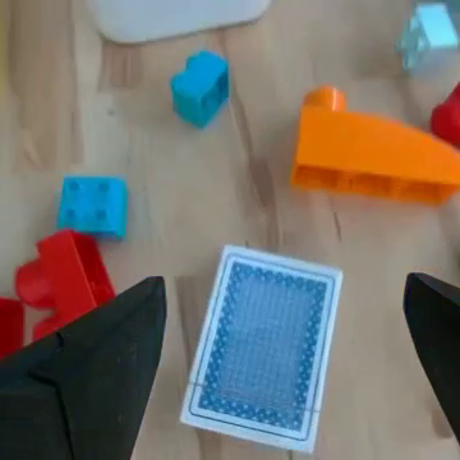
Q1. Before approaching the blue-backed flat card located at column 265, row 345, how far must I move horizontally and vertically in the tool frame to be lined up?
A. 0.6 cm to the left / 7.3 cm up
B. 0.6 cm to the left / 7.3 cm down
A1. B

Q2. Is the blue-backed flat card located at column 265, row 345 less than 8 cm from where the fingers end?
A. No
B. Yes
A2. A

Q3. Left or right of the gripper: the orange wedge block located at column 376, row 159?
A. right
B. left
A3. A

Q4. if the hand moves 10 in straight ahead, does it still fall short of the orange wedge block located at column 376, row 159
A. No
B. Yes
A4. A

